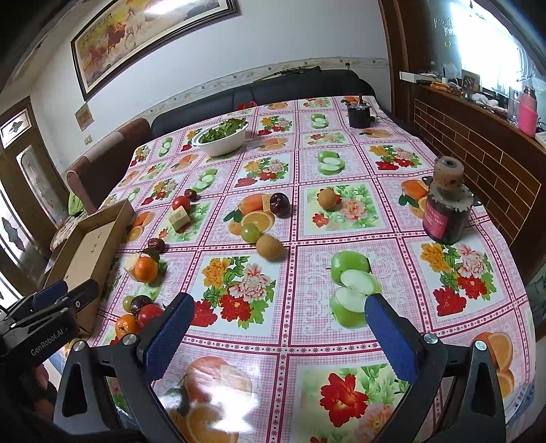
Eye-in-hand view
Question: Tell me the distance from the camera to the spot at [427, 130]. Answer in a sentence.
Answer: The distance between the lens and the spot at [427, 130] is 852 millimetres.

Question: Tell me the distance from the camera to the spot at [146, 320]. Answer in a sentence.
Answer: Measured from the camera, the spot at [146, 320] is 165 millimetres away.

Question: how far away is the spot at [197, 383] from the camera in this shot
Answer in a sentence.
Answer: From where the picture was taken, the spot at [197, 383] is about 137 millimetres away.

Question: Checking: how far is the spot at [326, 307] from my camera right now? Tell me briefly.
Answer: The spot at [326, 307] is at a depth of 172 millimetres.

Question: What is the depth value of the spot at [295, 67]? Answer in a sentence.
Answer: As far as I can tell, the spot at [295, 67] is 1300 millimetres from the camera.

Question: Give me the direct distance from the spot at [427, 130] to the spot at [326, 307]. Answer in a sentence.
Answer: The distance separating the spot at [427, 130] and the spot at [326, 307] is roughly 1229 millimetres.

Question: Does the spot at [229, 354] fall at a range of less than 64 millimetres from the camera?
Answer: nope

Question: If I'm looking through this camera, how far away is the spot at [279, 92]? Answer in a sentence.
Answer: The range from the camera to the spot at [279, 92] is 1270 millimetres.

